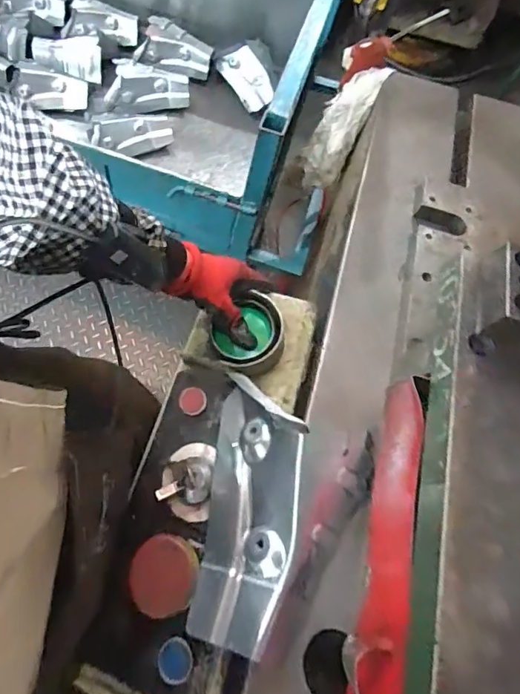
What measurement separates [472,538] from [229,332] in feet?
0.881

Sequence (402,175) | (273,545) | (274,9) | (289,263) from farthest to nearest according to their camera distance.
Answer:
(274,9)
(289,263)
(402,175)
(273,545)

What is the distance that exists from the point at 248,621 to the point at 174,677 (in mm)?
81

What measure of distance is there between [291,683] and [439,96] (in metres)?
0.704

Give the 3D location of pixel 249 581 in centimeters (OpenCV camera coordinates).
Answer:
(-1.3, 18.1, 46.3)

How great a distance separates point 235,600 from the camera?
461mm

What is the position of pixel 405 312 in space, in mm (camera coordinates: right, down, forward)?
(162, -51, 575)

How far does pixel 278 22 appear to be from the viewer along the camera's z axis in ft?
4.119

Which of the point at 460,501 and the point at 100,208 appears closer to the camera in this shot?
the point at 100,208

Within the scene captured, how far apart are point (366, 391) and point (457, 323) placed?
0.475ft

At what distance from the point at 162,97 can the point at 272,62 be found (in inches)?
14.80

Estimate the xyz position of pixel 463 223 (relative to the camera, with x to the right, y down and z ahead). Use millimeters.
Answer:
(248, -161, 601)

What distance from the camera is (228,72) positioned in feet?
3.781

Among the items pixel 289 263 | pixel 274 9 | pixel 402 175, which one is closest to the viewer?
pixel 402 175

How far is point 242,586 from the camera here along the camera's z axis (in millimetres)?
463

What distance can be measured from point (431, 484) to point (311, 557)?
12.8cm

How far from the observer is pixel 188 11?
51.55 inches

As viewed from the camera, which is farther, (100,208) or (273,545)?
(273,545)

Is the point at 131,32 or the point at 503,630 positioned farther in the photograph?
the point at 131,32

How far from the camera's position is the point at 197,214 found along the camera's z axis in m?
0.960

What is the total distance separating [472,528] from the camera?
15.46 inches

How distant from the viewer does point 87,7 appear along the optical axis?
1.091m

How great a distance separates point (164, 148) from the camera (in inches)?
43.00
